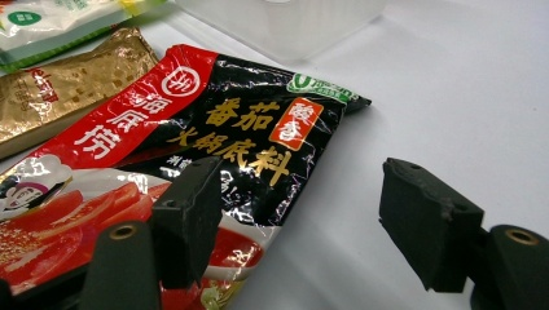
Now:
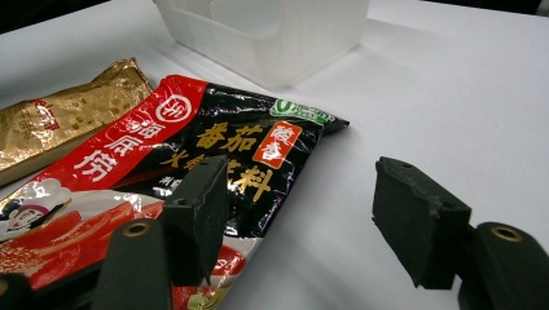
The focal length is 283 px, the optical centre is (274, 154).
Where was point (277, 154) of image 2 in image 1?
[296, 134]
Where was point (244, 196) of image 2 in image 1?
[259, 180]
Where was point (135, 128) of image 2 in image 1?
[139, 102]
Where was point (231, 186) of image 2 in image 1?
[245, 169]
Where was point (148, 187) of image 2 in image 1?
[154, 167]
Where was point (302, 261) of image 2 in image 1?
[321, 251]
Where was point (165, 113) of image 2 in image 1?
[171, 86]
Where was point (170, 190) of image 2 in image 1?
[178, 171]
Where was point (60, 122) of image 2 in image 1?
[59, 93]
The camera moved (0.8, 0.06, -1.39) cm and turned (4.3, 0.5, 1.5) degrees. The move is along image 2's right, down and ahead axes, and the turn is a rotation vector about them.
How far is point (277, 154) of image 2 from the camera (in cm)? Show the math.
In image 1: (296, 134)
Lens distortion: small
With the camera's turn undone = (296, 134) rotated by (-4.3, -0.5, -1.5) degrees = (293, 155)
Parallax in x = 293 - 277 = 16 px
Pixels from centre = 293 - 274 = 19 px
Depth = (focal length · move right - pixels from centre · move ahead) / parallax = (283 · 0.8 - 19 · (-1.39)) / 16 = (226.4 - (-26.41)) / 16 = 252.81 / 16 = 15.8 cm
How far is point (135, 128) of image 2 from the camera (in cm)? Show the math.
In image 1: (139, 102)
Lens distortion: small
With the camera's turn undone = (139, 102) rotated by (-4.3, -0.5, -1.5) degrees = (136, 127)
Parallax in x = 136 - 135 = 1 px, too small to triangulate
Depth ≈ 19.5 cm
